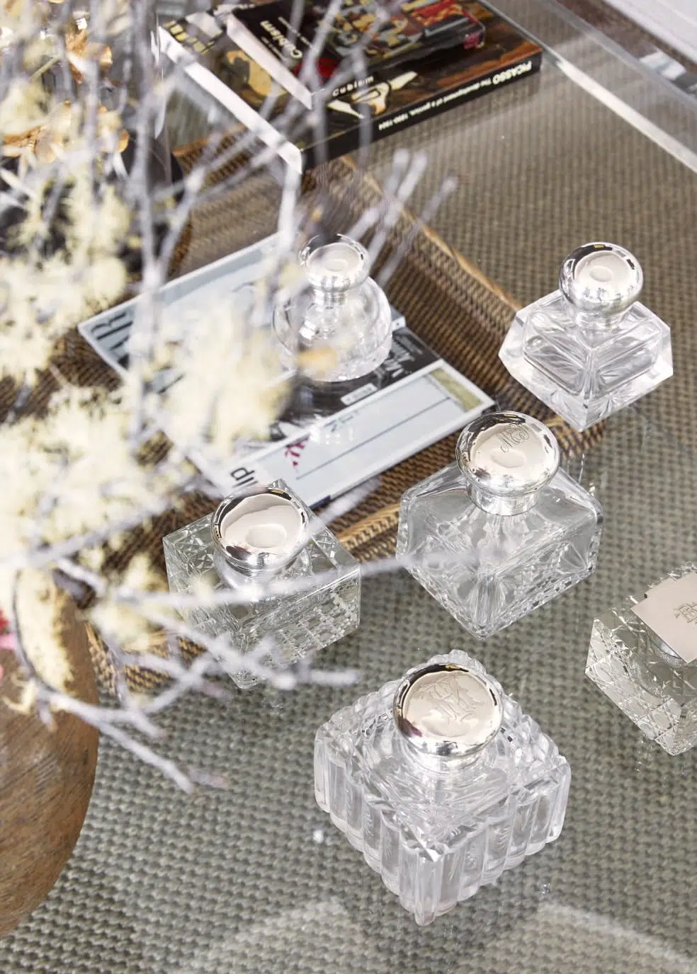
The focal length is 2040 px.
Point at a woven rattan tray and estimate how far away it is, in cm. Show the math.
Location: (409, 290)
Endpoints: (93, 636), (443, 246)
Span in pixels = √((443 - 93)² + (636 - 246)²) = 524 px
Real span ≈ 36.2 cm
Depth = focal length · real span / span in pixels = 2040 · 36.2 / 524 = 140.9 cm
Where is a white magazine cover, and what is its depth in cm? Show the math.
Location: (344, 412)
Endpoints: (90, 318), (440, 438)
Span in pixels = √((440 - 90)² + (438 - 318)²) = 370 px
Real span ≈ 24.3 cm
Depth = focal length · real span / span in pixels = 2040 · 24.3 / 370 = 134.0 cm
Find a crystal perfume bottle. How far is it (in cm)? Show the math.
Location: (440, 783)
Endpoints: (334, 715), (541, 847)
Span in pixels = √((541 - 334)² + (847 - 715)²) = 246 px
Real span ≈ 13.3 cm
Depth = focal length · real span / span in pixels = 2040 · 13.3 / 246 = 110.3 cm
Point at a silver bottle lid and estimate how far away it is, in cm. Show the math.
Location: (446, 710)
Endpoints: (394, 701), (501, 720)
Span in pixels = √((501 - 394)² + (720 - 701)²) = 109 px
Real span ≈ 5.7 cm
Depth = focal length · real span / span in pixels = 2040 · 5.7 / 109 = 106.7 cm
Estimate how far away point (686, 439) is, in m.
1.35
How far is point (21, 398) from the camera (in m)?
1.35
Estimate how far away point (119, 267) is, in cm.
144.5
